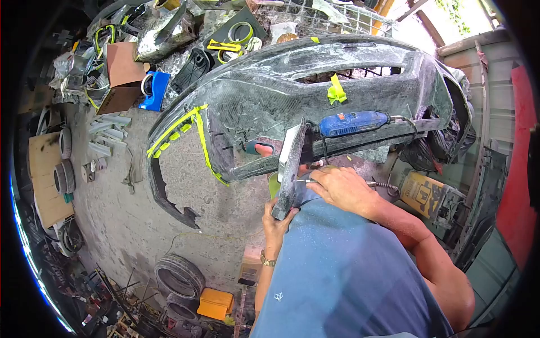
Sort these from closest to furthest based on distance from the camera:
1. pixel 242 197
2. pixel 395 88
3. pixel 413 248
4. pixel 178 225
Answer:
pixel 413 248 → pixel 395 88 → pixel 242 197 → pixel 178 225

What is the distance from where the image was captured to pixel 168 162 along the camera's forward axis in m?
1.42

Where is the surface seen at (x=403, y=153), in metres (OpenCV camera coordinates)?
(1.148, -0.131, 1.272)

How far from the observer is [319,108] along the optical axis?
379 millimetres

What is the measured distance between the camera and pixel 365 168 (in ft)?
4.53

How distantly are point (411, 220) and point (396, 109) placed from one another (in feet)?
1.07

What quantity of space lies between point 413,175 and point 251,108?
157.0 centimetres

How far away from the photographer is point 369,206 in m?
0.28

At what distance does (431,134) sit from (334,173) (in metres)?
1.36

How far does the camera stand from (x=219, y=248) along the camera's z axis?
1.62 meters

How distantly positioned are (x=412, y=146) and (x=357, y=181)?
1.29 metres

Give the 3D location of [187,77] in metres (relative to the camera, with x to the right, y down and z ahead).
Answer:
(-0.339, -0.338, 0.514)

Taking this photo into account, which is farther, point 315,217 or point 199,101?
point 199,101

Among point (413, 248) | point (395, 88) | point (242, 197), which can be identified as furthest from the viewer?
point (242, 197)

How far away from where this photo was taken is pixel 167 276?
171.9 centimetres

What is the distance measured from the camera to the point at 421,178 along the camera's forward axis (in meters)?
1.12

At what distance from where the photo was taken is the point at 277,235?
1.287ft

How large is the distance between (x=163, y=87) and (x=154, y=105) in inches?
3.21

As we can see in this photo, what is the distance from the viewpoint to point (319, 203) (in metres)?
0.39

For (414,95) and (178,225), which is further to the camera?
(178,225)

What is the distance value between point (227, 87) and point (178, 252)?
6.876 ft

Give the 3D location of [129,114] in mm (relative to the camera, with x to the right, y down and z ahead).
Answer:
(-1681, -606, 1340)
